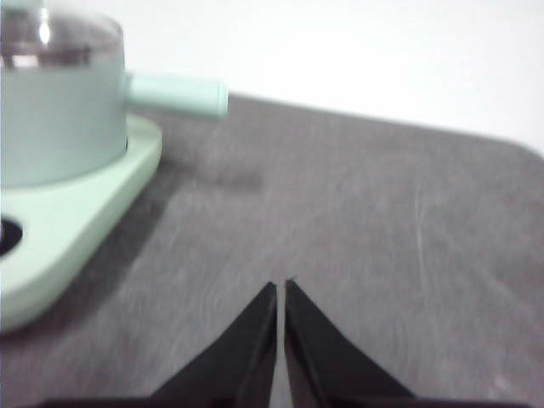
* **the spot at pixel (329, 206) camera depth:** 42.1 cm
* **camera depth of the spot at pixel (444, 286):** 33.5 cm
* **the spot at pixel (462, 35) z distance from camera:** 62.5 cm
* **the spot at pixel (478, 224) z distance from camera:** 43.3 cm
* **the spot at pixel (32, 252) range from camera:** 21.7 cm
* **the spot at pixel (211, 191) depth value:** 40.7 cm
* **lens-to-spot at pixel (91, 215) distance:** 25.4 cm
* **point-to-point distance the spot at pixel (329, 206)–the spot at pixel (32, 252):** 28.2 cm
